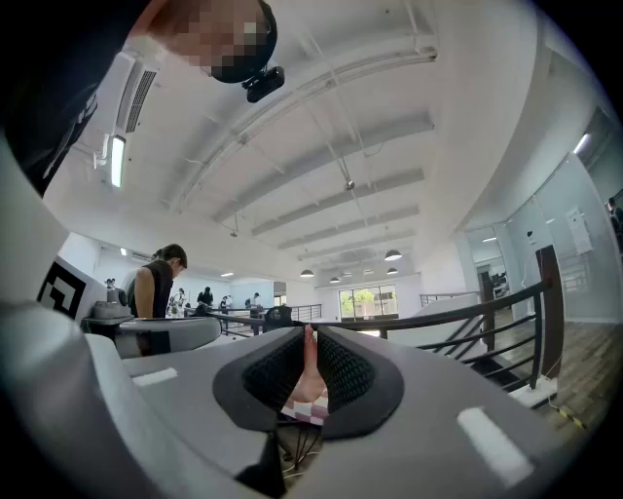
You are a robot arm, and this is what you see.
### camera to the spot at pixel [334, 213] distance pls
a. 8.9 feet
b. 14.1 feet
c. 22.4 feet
b

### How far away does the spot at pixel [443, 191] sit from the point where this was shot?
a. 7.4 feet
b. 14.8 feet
a

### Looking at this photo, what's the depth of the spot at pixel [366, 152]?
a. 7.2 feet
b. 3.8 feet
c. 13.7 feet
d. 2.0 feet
a

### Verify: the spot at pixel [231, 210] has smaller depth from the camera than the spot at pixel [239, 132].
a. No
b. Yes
a

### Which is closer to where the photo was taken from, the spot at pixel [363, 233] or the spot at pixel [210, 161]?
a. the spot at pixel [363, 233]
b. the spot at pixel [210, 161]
b

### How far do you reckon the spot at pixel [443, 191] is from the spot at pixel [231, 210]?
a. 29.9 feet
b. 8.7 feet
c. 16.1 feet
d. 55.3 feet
c

